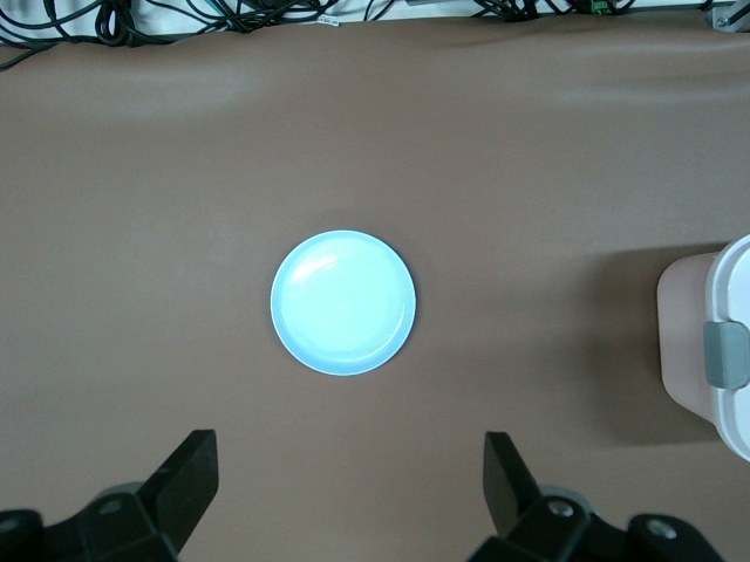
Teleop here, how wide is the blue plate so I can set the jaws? 186 millimeters
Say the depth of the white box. 432 millimeters
